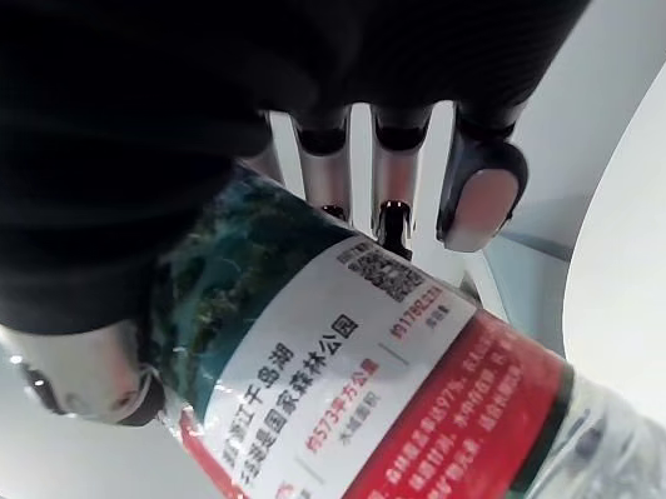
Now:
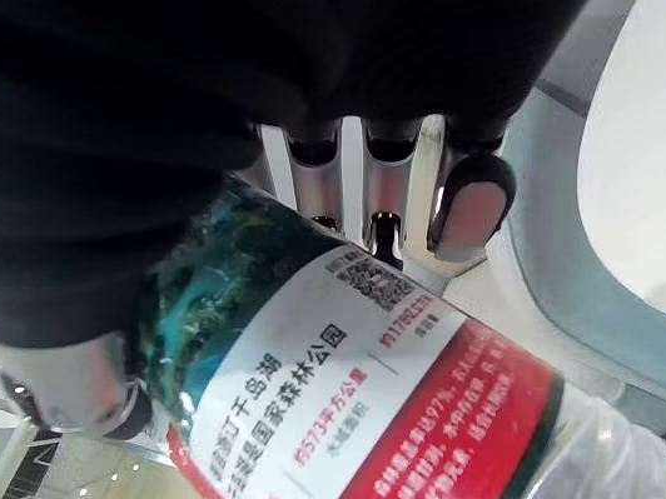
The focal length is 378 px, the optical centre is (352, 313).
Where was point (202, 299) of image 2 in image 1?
moved
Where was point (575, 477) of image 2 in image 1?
moved
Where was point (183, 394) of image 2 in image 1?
moved
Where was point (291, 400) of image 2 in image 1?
moved
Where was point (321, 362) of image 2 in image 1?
moved
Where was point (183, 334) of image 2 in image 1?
moved
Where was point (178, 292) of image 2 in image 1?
moved
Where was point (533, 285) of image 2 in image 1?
hidden
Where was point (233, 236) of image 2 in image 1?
moved
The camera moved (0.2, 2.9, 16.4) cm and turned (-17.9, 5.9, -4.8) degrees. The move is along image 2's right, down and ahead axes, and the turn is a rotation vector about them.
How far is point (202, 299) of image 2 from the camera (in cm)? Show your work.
Same point in image 1: it moved, so can't triangulate
Depth by eye ≈ 7.6 cm
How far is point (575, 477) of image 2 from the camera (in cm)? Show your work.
Same point in image 1: it moved, so can't triangulate
Depth by eye ≈ 6.3 cm
